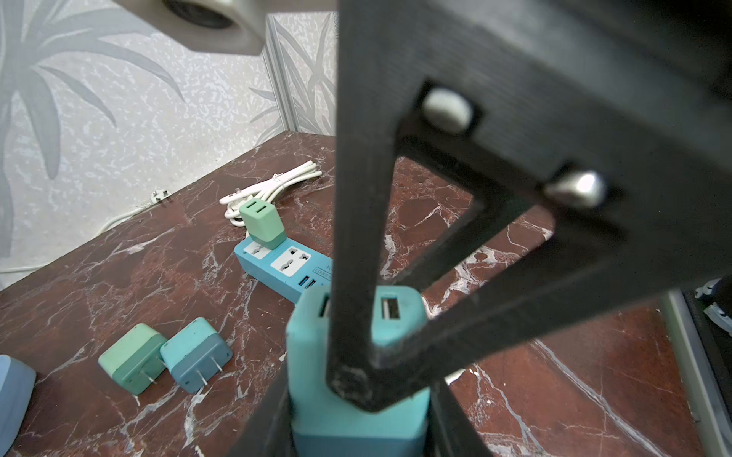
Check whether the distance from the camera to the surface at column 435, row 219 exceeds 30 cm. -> Yep.
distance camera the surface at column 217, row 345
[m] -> 0.224 m.
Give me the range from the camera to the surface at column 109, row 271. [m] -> 0.352 m.
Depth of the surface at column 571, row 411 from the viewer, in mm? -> 183 mm.
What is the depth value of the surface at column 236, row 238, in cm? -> 37.5 cm.
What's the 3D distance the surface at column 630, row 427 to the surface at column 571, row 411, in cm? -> 3.4 cm.
